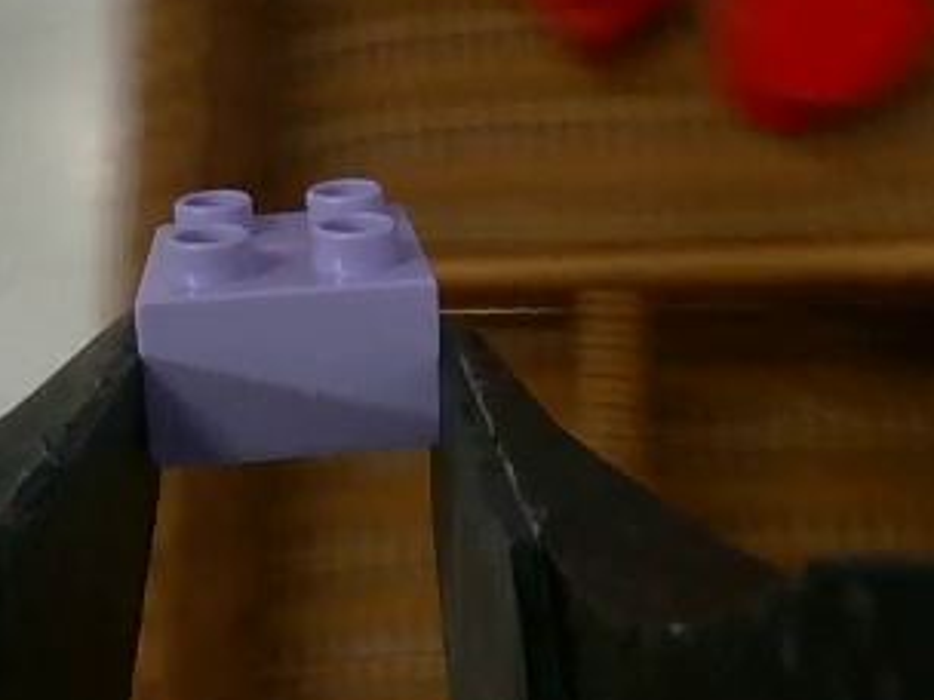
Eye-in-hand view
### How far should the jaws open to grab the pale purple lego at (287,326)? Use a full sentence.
The pale purple lego at (287,326) has a width of 3.1 centimetres.

